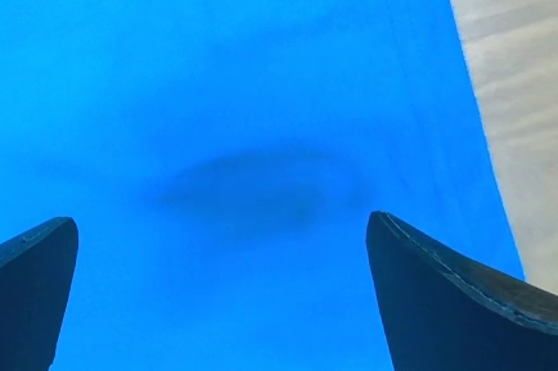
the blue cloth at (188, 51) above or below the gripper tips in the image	above
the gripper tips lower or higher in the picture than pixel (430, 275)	higher
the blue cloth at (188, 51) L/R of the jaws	left
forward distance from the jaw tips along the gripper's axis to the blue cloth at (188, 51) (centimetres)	6.8
